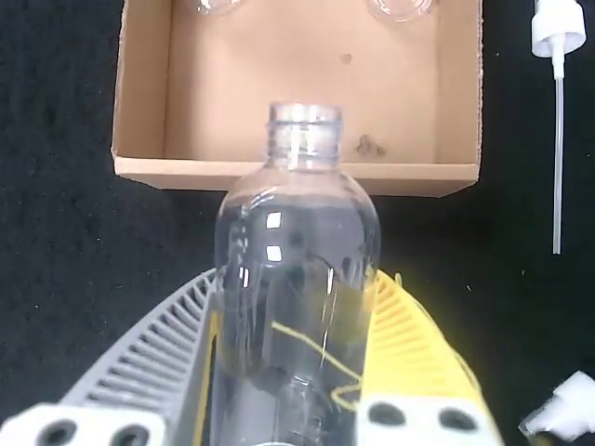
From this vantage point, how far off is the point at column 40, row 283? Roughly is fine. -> 24 cm
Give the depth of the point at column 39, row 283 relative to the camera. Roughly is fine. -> 24 cm
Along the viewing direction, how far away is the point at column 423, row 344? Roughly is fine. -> 10 cm
